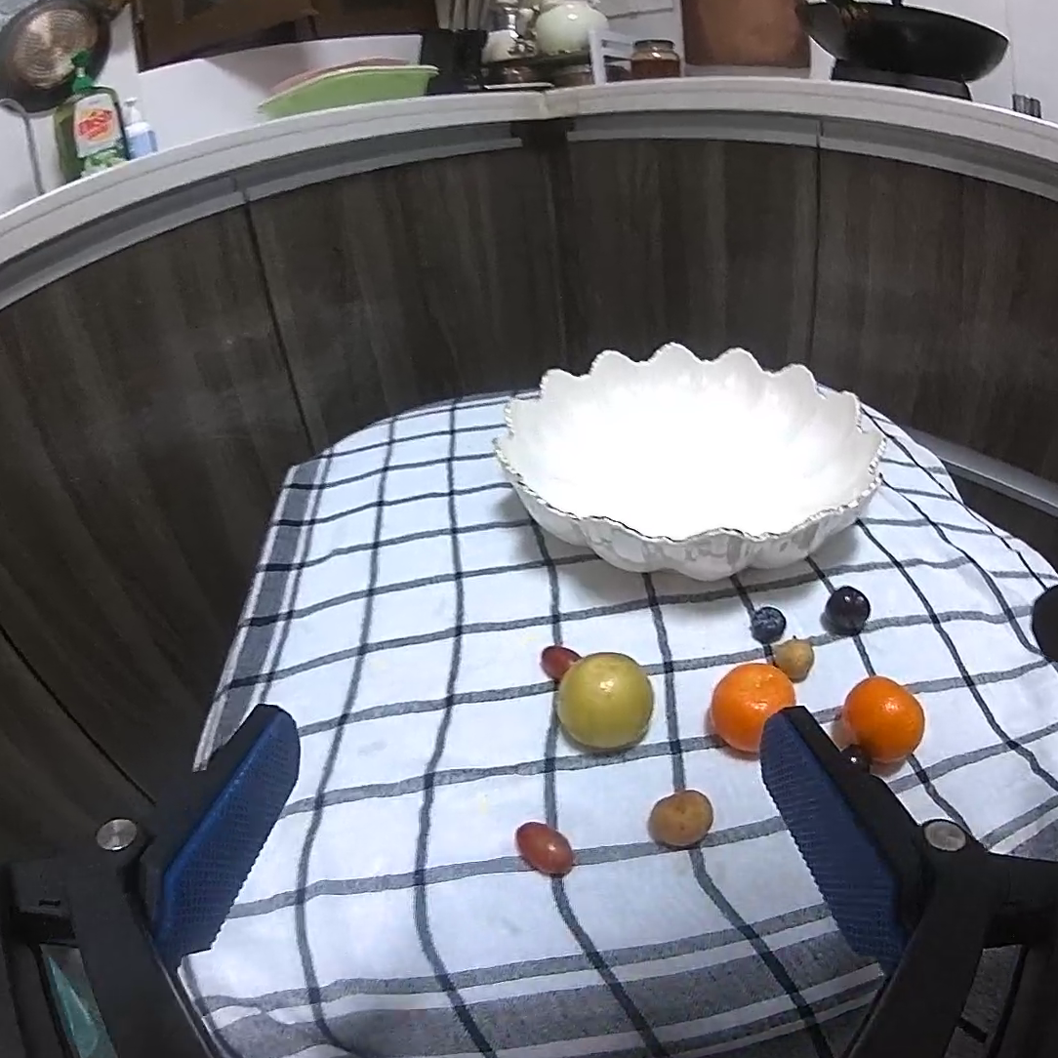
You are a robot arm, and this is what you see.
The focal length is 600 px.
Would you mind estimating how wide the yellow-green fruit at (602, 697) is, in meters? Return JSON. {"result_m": 0.047}
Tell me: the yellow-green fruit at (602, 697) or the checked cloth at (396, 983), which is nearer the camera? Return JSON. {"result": "checked cloth"}
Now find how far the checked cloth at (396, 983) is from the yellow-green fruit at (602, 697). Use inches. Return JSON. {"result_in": 6.4}
